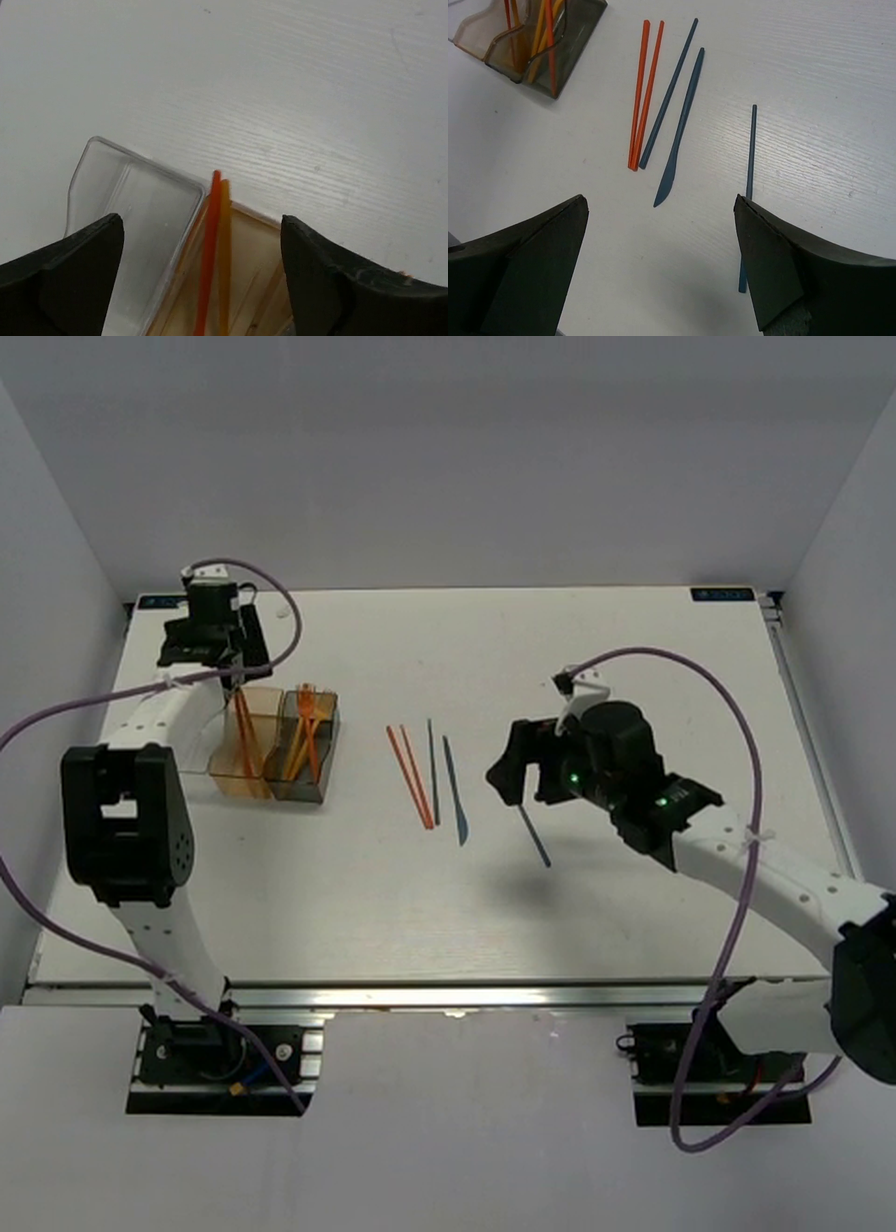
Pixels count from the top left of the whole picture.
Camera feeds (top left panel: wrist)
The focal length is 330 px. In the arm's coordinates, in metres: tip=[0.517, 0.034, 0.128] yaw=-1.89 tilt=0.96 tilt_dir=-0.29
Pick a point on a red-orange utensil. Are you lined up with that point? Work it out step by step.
Red-orange utensil: at (207, 258)
Spot straight below the gripper: (212, 217)
Gap right in the image ≈ -0.004 m
Gap up in the image ≈ -0.031 m
Image right, in the arm's axes = (cos(yaw), sin(yaw)) = (cos(-1.89), sin(-1.89)) = (-0.314, -0.949)
Image up, in the arm's axes = (-sin(yaw), cos(yaw)) = (0.949, -0.314)
Move = gap right × image right + gap up × image up = -0.004 × (-0.314, -0.949) + (-0.031) × (0.949, -0.314) = (-0.028, 0.014) m
Target = tip + move = (0.517, 0.034) + (-0.028, 0.014) = (0.489, 0.048) m
Distance to move = √((-0.028)² + 0.014²) = 0.031 m
Lined up (within 0.02 m)? 0.031 ≥ 0.02, so no
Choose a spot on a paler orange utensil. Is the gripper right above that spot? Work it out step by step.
Paler orange utensil: at (224, 267)
Spot straight below the gripper: (212, 217)
Gap right in the image ≈ 0.009 m
Gap up in the image ≈ -0.038 m
Image right, in the arm's axes = (cos(yaw), sin(yaw)) = (cos(-1.89), sin(-1.89)) = (-0.314, -0.949)
Image up, in the arm's axes = (-sin(yaw), cos(yaw)) = (0.949, -0.314)
Move = gap right × image right + gap up × image up = 0.009 × (-0.314, -0.949) + (-0.038) × (0.949, -0.314) = (-0.039, 0.003) m
Target = tip + move = (0.517, 0.034) + (-0.039, 0.003) = (0.478, 0.037) m
Distance to move = √((-0.039)² + 0.003²) = 0.039 m
Lined up (within 0.02 m)? 0.039 ≥ 0.02, so no
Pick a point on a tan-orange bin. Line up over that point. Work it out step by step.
Tan-orange bin: at (257, 258)
Spot straight below the gripper: (212, 217)
Gap right in the image ≈ 0.034 m
Gap up in the image ≈ -0.031 m
Image right, in the arm's axes = (cos(yaw), sin(yaw)) = (cos(-1.89), sin(-1.89)) = (-0.314, -0.949)
Image up, in the arm's axes = (-sin(yaw), cos(yaw)) = (0.949, -0.314)
Move = gap right × image right + gap up × image up = 0.034 × (-0.314, -0.949) + (-0.031) × (0.949, -0.314) = (-0.040, -0.023) m
Target = tip + move = (0.517, 0.034) + (-0.040, -0.023) = (0.477, 0.011) m
Distance to move = √((-0.040)² + (-0.023)²) = 0.046 m
Lined up before the move (within 0.02 m)? 0.046 ≥ 0.02, so no
